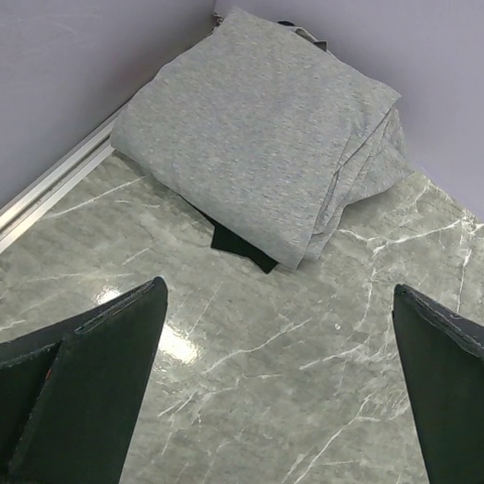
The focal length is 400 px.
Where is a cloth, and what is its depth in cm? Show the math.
Position in the image: (271, 135)
Edge pixels: (172, 61), (363, 197)
Apparent span = √((363 − 172)² + (197 − 61)²) = 234 px
Real span ≈ 26.1 cm
Distance = focal length × real span ÷ apparent span = 400 × 26.1 ÷ 234 = 44.6 cm
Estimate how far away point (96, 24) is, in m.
0.370
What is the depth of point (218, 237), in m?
0.443
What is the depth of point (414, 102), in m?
0.510
